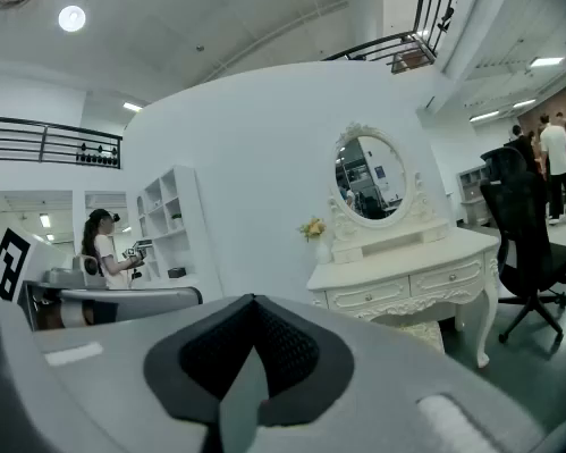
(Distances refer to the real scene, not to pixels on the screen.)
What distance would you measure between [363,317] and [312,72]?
1681 mm

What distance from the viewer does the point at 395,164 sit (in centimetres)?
100.6

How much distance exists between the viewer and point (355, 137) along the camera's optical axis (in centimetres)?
105.7

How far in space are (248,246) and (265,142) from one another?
0.880 m

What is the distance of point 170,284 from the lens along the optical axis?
4.887ft

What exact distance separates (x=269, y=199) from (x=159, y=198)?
4.078ft

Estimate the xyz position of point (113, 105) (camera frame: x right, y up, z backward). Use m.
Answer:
(-4.151, 3.053, -2.441)

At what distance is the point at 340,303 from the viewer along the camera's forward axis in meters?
0.798

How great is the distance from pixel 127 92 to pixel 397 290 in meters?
5.775

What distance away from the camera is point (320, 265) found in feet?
3.718

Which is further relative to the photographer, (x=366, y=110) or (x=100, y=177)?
(x=100, y=177)

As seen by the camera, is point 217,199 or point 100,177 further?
point 100,177

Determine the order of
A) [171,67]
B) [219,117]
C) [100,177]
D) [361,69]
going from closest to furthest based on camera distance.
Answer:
[361,69] < [219,117] < [100,177] < [171,67]

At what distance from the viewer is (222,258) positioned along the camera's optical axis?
5.080ft

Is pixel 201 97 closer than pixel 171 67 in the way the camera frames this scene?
Yes

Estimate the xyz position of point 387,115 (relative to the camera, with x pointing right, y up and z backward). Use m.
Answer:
(0.725, 0.719, -0.958)

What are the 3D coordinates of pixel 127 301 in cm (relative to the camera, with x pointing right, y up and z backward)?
(-9.7, -5.1, -8.0)

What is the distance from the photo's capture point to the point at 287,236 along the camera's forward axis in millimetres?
1308

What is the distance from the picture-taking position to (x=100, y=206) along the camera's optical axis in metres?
2.055

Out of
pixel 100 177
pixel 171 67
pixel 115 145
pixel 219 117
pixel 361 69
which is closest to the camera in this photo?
pixel 361 69

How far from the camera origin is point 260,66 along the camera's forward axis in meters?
3.550

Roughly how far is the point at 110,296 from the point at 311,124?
136.7 centimetres

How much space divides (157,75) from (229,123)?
14.852 feet
